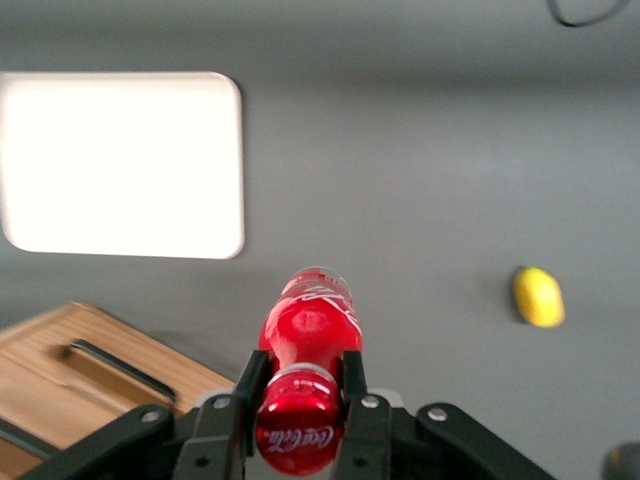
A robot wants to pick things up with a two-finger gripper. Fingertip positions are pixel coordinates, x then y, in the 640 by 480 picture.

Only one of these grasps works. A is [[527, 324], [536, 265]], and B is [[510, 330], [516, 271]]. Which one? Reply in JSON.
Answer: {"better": "A", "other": "slips"}

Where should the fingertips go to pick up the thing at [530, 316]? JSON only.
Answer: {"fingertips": [[504, 299], [563, 291]]}

